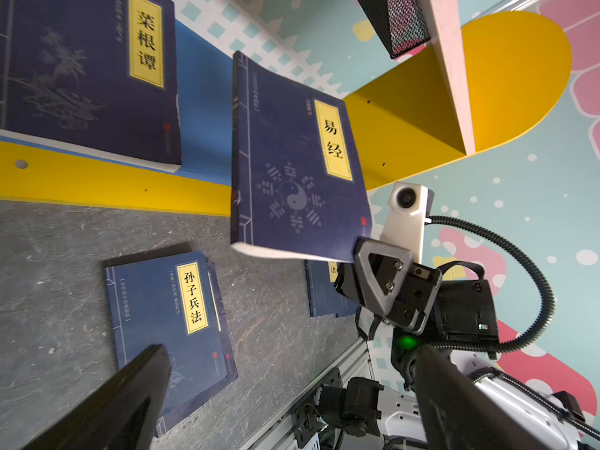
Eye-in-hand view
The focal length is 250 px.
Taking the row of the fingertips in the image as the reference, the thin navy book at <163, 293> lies above it.
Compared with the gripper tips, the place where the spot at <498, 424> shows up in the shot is lower.
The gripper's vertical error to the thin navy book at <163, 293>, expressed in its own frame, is 15.5 centimetres down.
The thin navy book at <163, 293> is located 30.8 centimetres from the end effector's fingertips.
